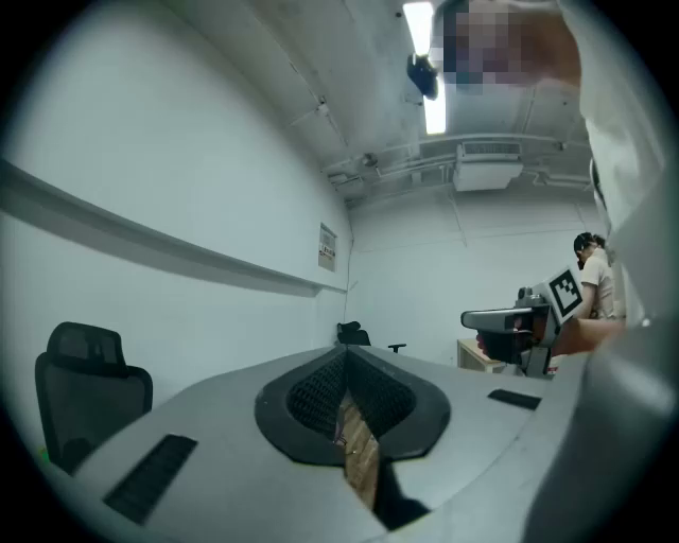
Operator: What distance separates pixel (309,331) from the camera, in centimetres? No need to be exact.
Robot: I'd estimate 175 cm.
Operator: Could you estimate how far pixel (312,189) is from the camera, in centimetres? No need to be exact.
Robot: 186 cm.
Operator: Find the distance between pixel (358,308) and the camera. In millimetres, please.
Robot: The camera is 2429 mm from pixel (358,308).
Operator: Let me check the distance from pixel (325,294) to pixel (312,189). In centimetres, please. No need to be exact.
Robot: The distance is about 134 cm.
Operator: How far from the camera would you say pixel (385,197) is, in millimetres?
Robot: It's 2807 mm away.
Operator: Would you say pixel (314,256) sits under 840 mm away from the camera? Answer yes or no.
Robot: no
